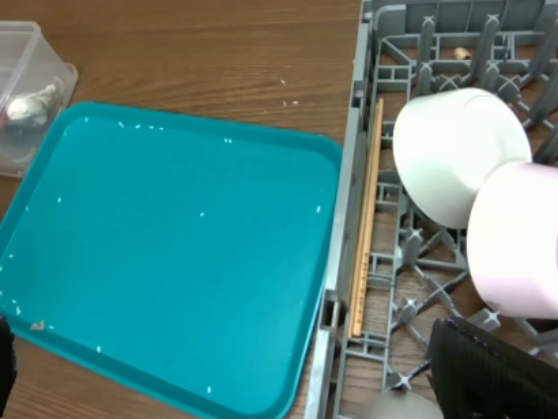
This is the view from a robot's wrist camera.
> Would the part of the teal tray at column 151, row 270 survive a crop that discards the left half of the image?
no
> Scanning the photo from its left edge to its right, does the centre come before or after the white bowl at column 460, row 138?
before
